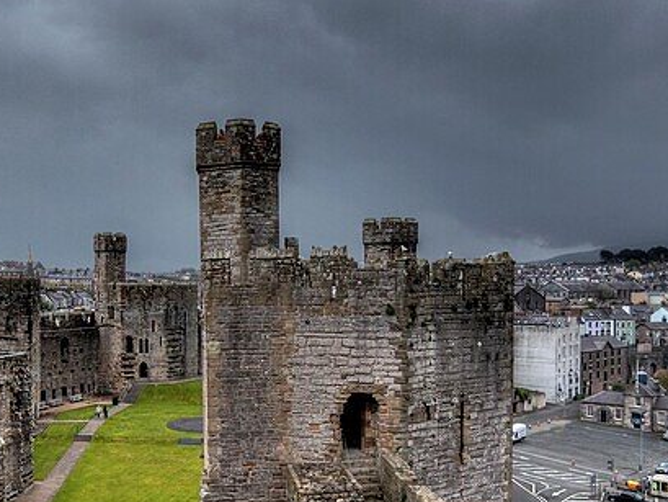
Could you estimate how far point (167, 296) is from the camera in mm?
55470

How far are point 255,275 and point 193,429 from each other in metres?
31.0

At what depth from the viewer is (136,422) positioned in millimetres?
42534

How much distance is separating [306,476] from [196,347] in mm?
45847

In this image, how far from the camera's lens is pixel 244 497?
13196 millimetres

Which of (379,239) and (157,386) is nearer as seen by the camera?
(379,239)

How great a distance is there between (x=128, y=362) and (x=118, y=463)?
68.7ft

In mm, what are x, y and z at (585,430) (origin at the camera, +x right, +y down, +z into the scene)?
(18305, 13656, 60847)

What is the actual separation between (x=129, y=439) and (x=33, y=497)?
8940mm

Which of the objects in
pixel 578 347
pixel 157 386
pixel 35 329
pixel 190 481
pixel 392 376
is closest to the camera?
pixel 392 376

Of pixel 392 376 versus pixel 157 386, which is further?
pixel 157 386

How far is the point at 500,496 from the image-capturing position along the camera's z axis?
1415 cm

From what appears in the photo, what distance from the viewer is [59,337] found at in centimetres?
5163

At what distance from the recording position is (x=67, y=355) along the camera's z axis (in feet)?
171

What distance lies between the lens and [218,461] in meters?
13.1

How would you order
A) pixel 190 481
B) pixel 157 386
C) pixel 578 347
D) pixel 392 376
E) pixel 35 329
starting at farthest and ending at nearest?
pixel 578 347, pixel 157 386, pixel 35 329, pixel 190 481, pixel 392 376

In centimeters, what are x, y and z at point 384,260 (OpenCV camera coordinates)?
(72, 21, 1260)

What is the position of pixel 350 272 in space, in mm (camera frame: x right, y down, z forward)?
(191, 390, 12600)

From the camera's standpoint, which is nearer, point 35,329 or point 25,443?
point 25,443

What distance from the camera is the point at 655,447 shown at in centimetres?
5644

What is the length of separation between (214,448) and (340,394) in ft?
7.82

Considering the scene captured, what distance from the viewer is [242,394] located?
12.9m

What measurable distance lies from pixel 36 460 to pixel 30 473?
3.77 metres
